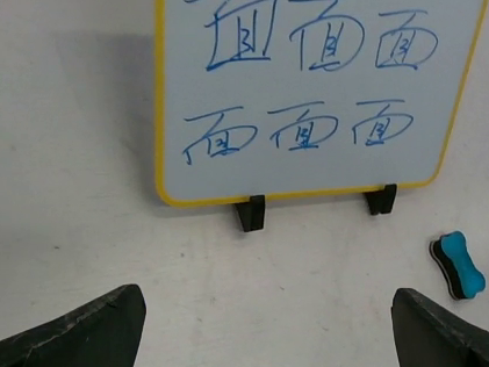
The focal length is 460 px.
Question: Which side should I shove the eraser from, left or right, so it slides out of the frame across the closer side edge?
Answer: left

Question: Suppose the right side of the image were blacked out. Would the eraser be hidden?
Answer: yes

